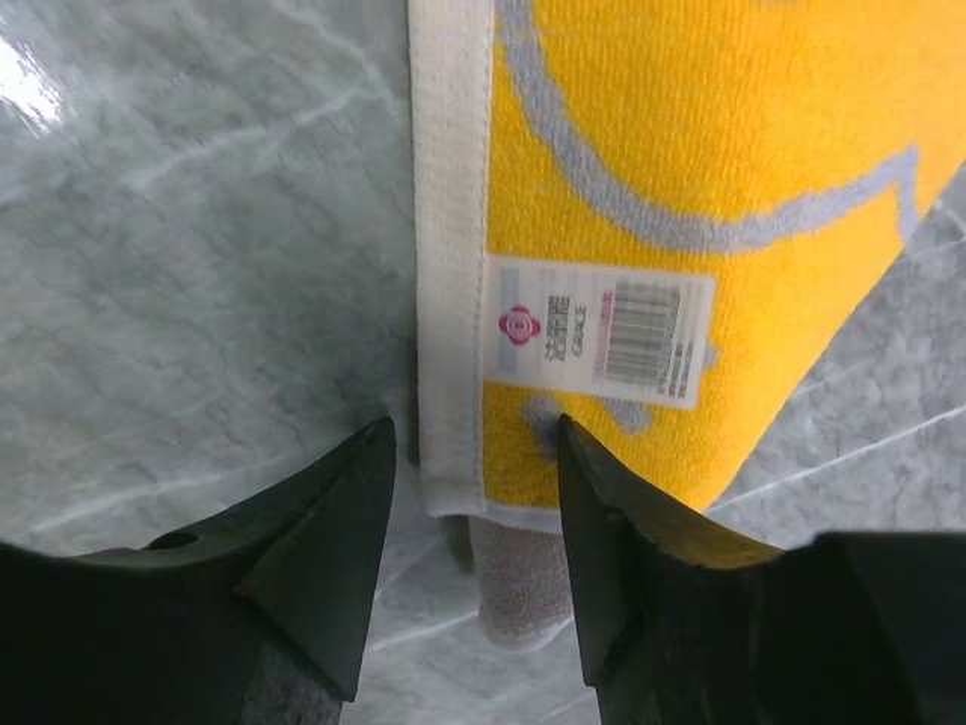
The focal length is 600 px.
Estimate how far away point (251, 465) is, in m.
0.14
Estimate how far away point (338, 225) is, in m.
0.12
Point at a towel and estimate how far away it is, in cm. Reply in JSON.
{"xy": [669, 189], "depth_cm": 11.6}
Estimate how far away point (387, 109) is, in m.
0.12
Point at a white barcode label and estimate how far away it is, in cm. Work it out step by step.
Pixel: (568, 328)
Opposite edges: (485, 315), (707, 343)
Apparent size = sqrt((707 - 485)^2 + (343 - 315)^2) = 224 px
Real size ≈ 4.9 cm
Depth = focal length * real size / apparent size = 600 * 4.9 / 224 = 13.1 cm
